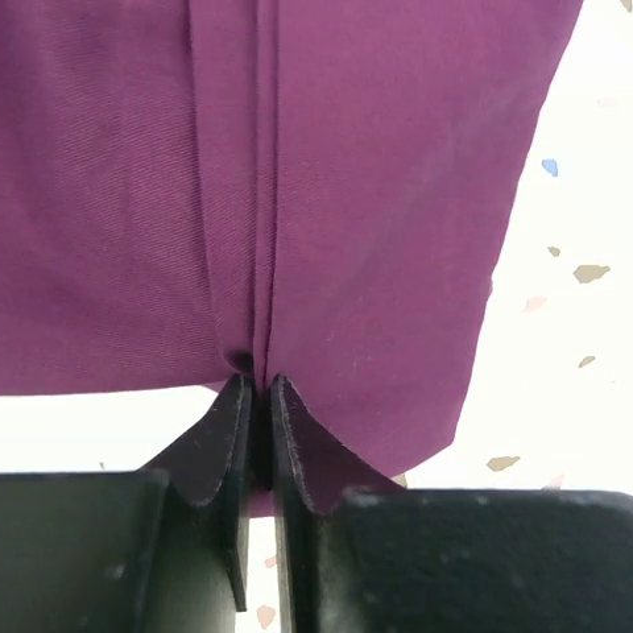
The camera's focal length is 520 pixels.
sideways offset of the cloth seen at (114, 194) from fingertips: 4.6cm to the left
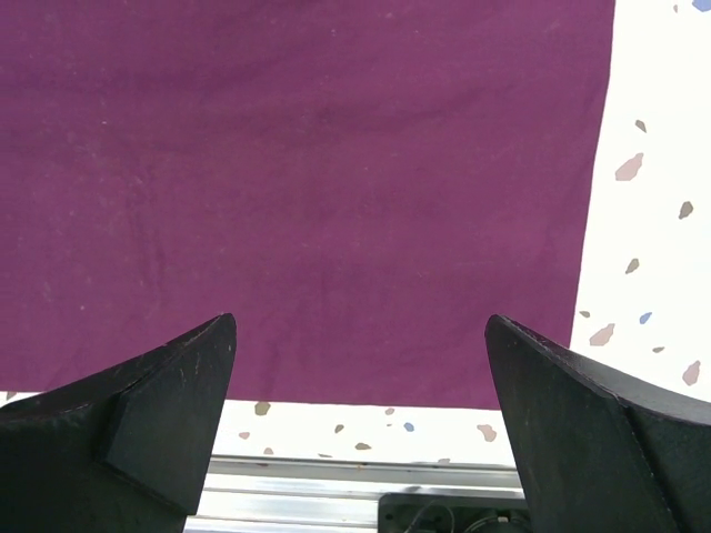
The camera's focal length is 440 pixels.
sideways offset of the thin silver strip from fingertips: 9.6cm to the left
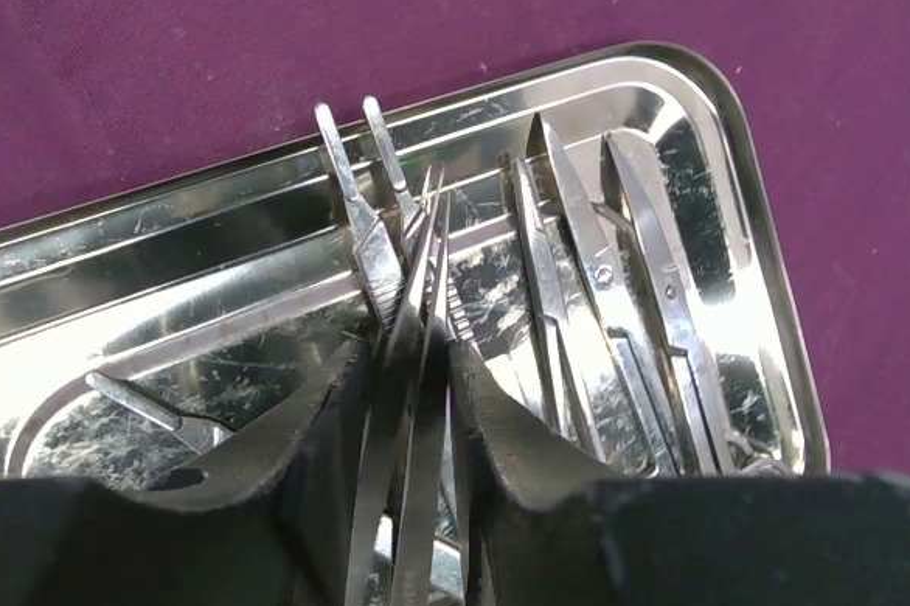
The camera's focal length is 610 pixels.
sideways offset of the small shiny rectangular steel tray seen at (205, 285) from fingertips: 4.8cm to the left
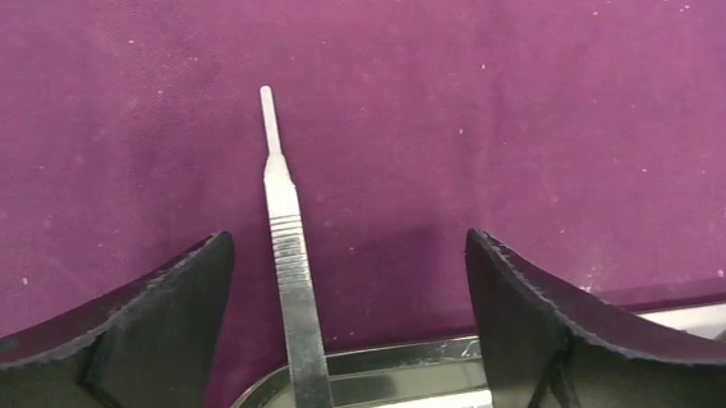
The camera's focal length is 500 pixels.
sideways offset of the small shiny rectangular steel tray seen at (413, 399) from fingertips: 2.0cm to the right
